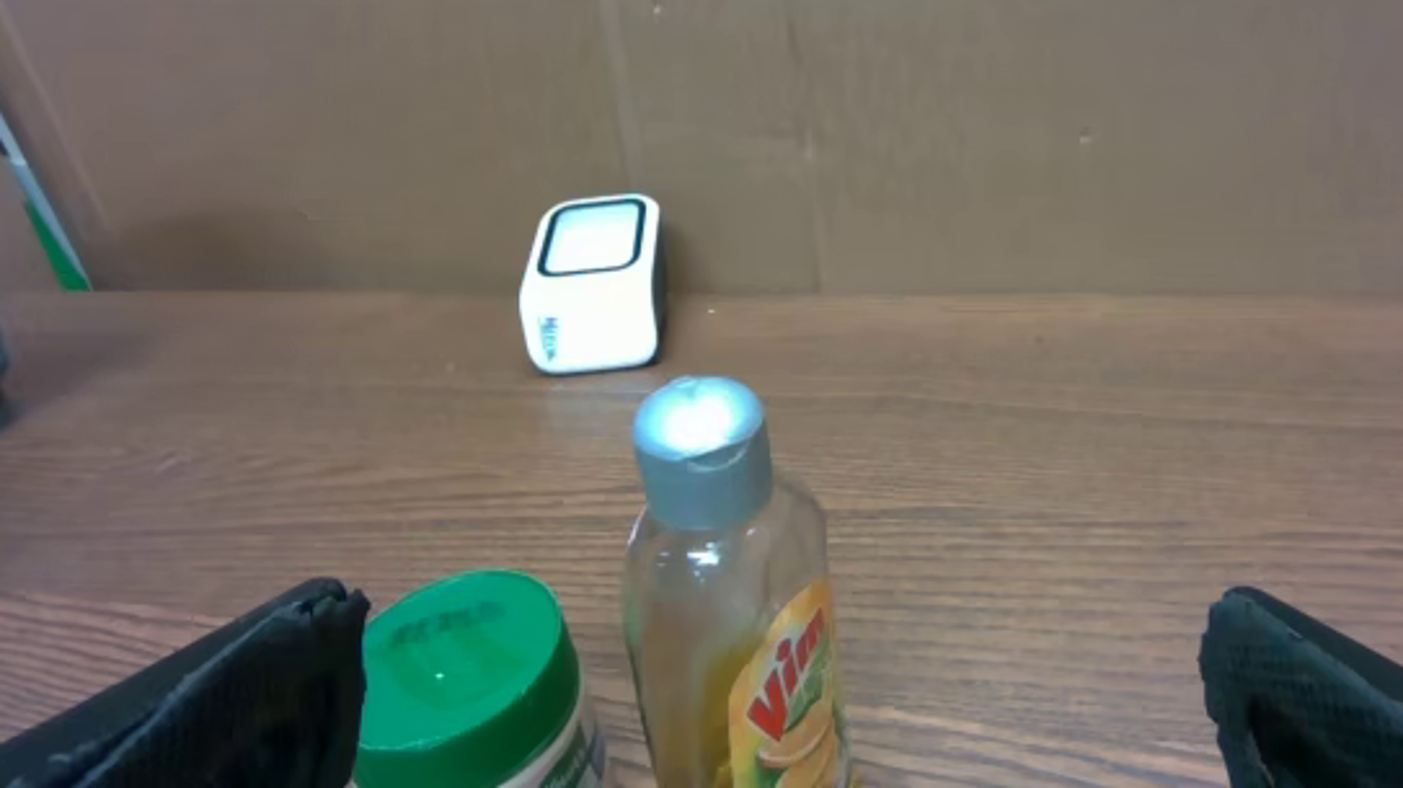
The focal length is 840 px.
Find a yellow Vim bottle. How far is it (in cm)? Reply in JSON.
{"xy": [729, 611], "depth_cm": 19.2}
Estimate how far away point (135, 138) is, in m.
0.79
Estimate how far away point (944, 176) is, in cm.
59.8
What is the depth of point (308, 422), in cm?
55.0
